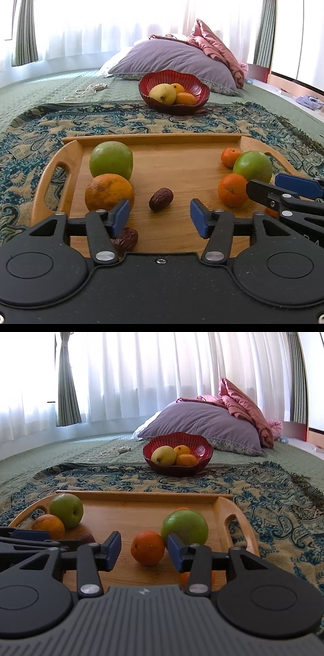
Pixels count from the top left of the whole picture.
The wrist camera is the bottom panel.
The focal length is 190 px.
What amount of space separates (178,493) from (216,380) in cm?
144.2

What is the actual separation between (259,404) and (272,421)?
0.298m

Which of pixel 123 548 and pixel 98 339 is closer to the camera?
pixel 123 548

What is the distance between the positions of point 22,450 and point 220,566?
63.61 inches

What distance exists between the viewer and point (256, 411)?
87.3 cm

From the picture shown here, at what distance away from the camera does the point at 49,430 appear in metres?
1.454

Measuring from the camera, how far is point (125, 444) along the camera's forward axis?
3.517 ft

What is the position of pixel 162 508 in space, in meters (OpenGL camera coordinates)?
(0.002, -0.026, -0.338)

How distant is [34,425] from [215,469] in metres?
1.470

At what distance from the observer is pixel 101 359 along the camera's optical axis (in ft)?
4.446

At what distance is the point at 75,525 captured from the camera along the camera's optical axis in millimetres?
278

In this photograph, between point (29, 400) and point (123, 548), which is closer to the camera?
point (123, 548)

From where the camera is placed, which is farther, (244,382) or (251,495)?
(244,382)

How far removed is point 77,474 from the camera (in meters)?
0.548

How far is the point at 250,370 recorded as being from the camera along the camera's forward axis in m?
1.242

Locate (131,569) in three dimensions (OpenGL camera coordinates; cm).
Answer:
(-3.6, -9.2, -21.0)

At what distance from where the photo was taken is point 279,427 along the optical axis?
1.121 meters
